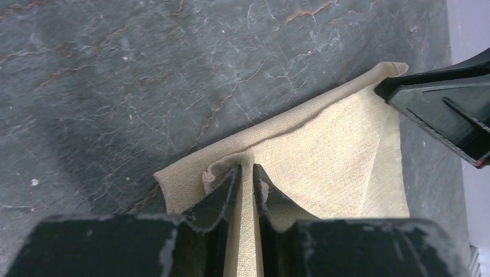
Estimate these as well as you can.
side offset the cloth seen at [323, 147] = Right by 2.4 in
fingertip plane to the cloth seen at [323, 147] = 1.5 in
